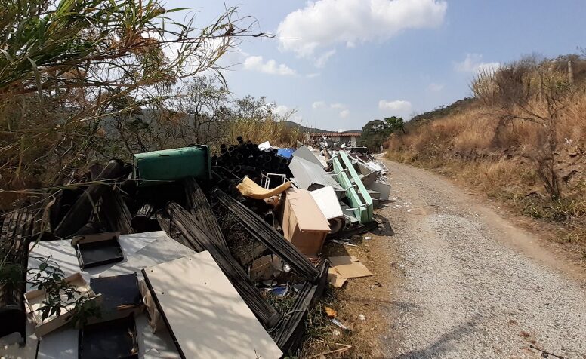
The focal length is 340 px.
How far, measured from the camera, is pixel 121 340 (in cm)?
218

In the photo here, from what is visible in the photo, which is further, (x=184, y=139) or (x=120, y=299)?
(x=184, y=139)

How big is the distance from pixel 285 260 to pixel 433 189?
6.52 meters

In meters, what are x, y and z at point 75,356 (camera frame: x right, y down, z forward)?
(-1.26, 1.03, 1.98)

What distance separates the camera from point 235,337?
90.0 inches

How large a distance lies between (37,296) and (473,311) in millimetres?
3674

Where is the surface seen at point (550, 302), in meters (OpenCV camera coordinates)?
(2.66, 1.28, 3.54)

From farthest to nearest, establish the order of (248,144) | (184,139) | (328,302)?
(184,139)
(248,144)
(328,302)

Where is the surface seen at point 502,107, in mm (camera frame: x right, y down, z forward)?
(6589, -2267, 10773)

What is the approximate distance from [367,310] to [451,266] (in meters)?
1.61

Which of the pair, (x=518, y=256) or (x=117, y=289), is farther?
(x=518, y=256)

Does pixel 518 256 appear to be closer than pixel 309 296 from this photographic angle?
No

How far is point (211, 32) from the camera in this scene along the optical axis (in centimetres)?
171

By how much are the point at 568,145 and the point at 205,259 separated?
7.43 meters

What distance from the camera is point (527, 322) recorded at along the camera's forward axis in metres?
3.20

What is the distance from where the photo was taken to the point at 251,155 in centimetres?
609

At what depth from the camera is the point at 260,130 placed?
10508mm

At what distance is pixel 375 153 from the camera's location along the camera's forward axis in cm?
2508

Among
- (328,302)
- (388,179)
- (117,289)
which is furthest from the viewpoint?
(388,179)

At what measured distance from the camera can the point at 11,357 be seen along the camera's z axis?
1.93 meters

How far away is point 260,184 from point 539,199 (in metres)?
5.18

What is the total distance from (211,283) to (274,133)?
866 centimetres

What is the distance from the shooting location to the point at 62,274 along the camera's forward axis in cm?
229
